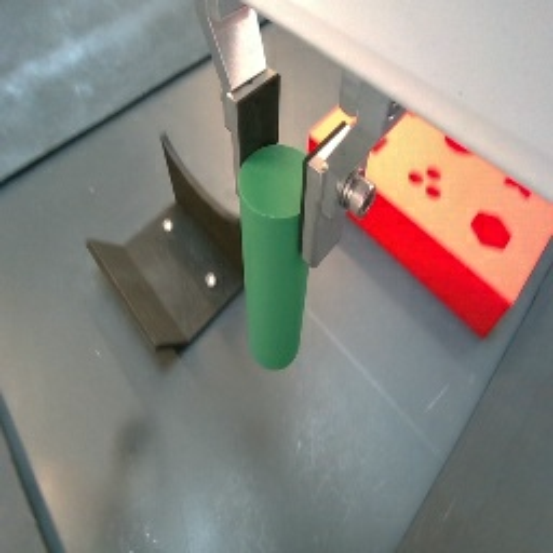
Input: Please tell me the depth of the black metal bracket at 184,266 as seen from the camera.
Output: Estimated at 34.7cm.
